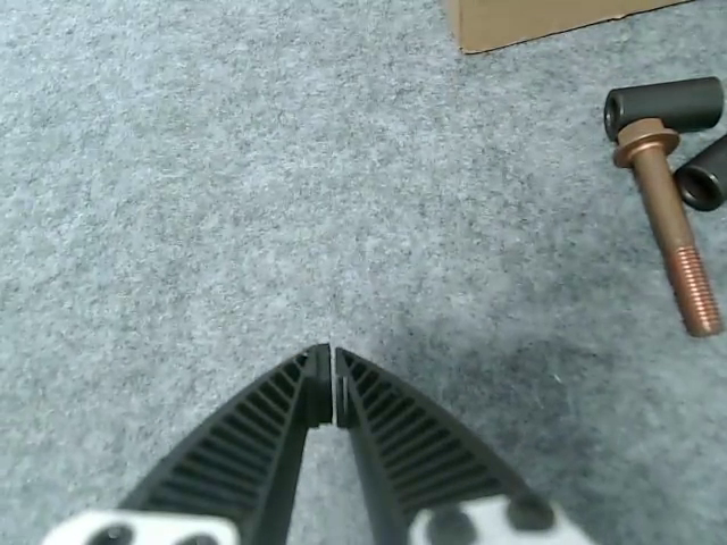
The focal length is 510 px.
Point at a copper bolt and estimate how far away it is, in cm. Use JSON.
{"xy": [648, 142], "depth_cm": 17.5}
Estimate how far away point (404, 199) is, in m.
0.199
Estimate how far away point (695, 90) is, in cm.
17.8
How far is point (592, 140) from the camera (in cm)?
19.6
